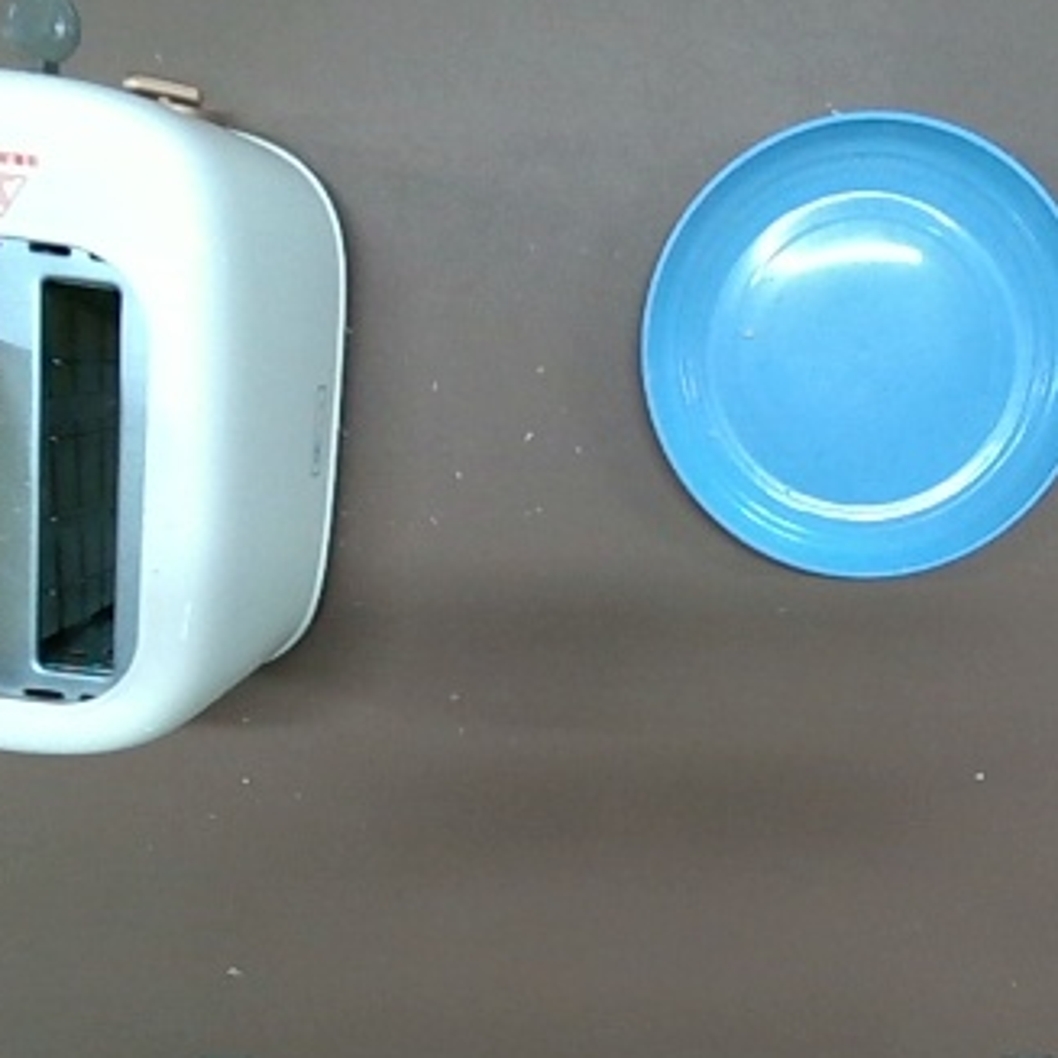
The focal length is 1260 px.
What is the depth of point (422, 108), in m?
0.534
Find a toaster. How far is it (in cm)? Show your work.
Location: (143, 250)
Endpoints: (77, 79), (77, 752)
Apparent size = 752 - 79 = 673 px
True size ~ 21.7 cm
Distance from the camera = focal length * true size / apparent size = 1260 * 21.7 / 673 = 40.6 cm
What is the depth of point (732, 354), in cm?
55.6
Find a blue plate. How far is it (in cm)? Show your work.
Location: (871, 308)
Endpoints: (706, 509), (1034, 182)
Apparent size = sqrt((1034 - 706)**2 + (509 - 182)**2) = 463 px
True size ~ 19.6 cm
Distance from the camera = focal length * true size / apparent size = 1260 * 19.6 / 463 = 53.3 cm
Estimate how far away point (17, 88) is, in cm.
38.1
